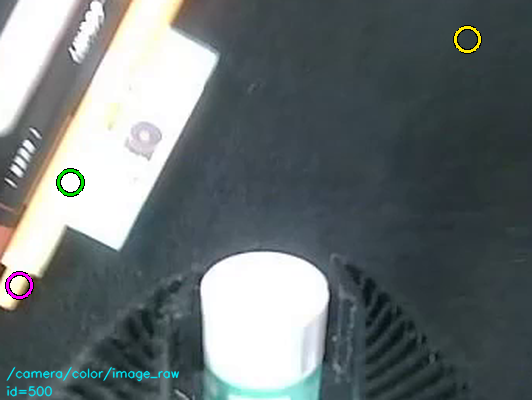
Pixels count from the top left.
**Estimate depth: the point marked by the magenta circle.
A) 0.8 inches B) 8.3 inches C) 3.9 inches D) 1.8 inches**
B

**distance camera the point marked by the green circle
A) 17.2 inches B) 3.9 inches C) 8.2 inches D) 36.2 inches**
C

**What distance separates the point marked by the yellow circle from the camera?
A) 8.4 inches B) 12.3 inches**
A

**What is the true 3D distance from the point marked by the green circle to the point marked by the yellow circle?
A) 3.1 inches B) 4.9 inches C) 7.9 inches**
B

